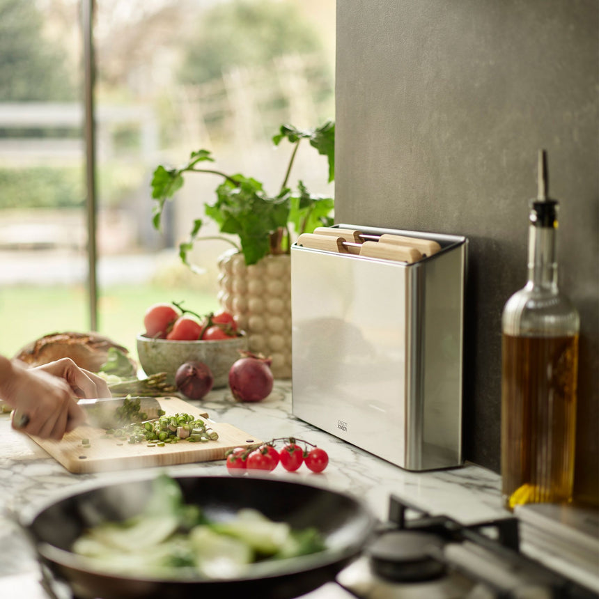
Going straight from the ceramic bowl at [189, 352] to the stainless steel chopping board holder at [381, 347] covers 0.48 m.
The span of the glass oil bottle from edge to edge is 0.07 m.
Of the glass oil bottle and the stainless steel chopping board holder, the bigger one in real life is the glass oil bottle.
